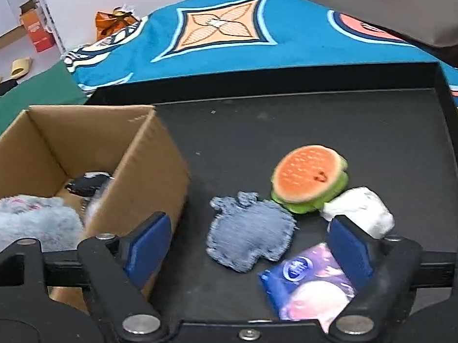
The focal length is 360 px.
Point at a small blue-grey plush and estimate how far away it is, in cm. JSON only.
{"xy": [248, 229], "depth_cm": 26.4}
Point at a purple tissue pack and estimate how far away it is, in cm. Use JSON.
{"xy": [308, 286], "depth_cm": 21.7}
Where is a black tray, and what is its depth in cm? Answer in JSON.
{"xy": [391, 119], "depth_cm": 34.0}
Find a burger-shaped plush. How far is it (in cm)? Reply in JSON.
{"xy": [311, 176], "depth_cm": 27.4}
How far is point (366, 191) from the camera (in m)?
0.255
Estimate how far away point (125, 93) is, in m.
0.443
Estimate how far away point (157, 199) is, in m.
0.249
